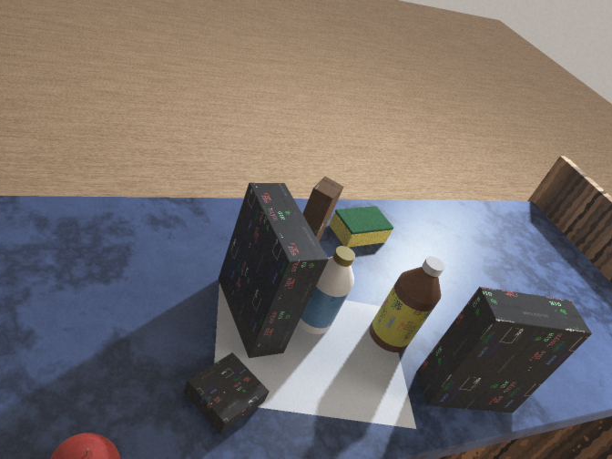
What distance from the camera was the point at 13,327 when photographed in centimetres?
73.3

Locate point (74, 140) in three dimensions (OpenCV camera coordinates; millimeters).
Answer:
(-995, -381, 2403)

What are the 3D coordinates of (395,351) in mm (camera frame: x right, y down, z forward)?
(144, 197, 925)

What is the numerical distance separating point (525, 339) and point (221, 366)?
40.8cm

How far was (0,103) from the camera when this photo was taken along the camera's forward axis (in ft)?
7.98

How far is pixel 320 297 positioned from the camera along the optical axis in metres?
0.85

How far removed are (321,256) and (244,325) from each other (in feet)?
0.60

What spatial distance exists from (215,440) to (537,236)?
95.3cm

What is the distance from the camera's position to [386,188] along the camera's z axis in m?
2.93

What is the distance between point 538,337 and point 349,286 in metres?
0.26

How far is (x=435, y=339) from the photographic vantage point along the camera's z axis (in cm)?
98.1

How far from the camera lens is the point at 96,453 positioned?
1.907 ft

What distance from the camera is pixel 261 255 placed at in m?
0.77

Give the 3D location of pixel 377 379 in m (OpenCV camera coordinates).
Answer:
(0.108, 0.228, 0.872)

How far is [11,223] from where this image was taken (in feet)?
2.84

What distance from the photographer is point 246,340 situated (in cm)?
82.6

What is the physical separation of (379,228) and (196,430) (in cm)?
54.4

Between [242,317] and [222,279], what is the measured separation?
9.2cm
